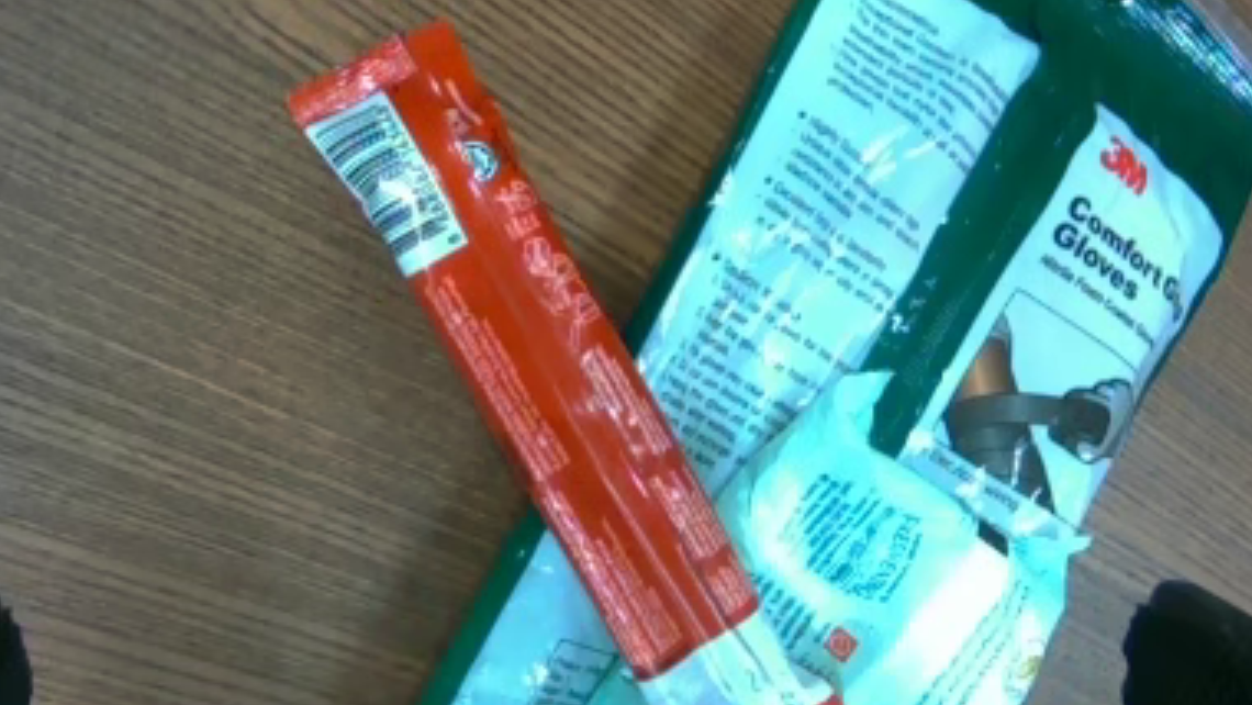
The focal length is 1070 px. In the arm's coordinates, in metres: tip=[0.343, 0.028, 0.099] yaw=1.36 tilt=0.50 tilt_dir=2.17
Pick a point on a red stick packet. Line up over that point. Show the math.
Red stick packet: at (400, 120)
Where the gripper would land: (363, 391)
Error right in the picture ≈ 0.007 m
Error up in the picture ≈ 0.050 m
Picture right, in the arm's axes = (cos(yaw), sin(yaw)) = (cos(1.36), sin(1.36)) = (0.209, 0.978)
Picture up, in the arm's axes = (-sin(yaw), cos(yaw)) = (-0.978, 0.209)
Move = error right · picture right + error up · picture up = 0.007 · (0.209, 0.978) + 0.050 · (-0.978, 0.209) = (-0.047, 0.017) m
Goal = tip + move = (0.343, 0.028) + (-0.047, 0.017) = (0.296, 0.045) m
Distance to move = √((-0.047)² + 0.017²) = 0.050 m
Lined up already (within 0.02 m)? 0.050 ≥ 0.02, so no
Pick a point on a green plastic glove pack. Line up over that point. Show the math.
Green plastic glove pack: at (934, 281)
Where the gripper would land: (363, 391)
Error right in the picture ≈ 0.120 m
Error up in the picture ≈ 0.017 m
Picture right, in the arm's axes = (cos(yaw), sin(yaw)) = (cos(1.36), sin(1.36)) = (0.209, 0.978)
Picture up, in the arm's axes = (-sin(yaw), cos(yaw)) = (-0.978, 0.209)
Move = error right · picture right + error up · picture up = 0.120 · (0.209, 0.978) + 0.017 · (-0.978, 0.209) = (0.008, 0.121) m
Goal = tip + move = (0.343, 0.028) + (0.008, 0.121) = (0.351, 0.149) m
Distance to move = √(0.008² + 0.121²) = 0.121 m
Lined up already (within 0.02 m)? 0.121 ≥ 0.02, so no
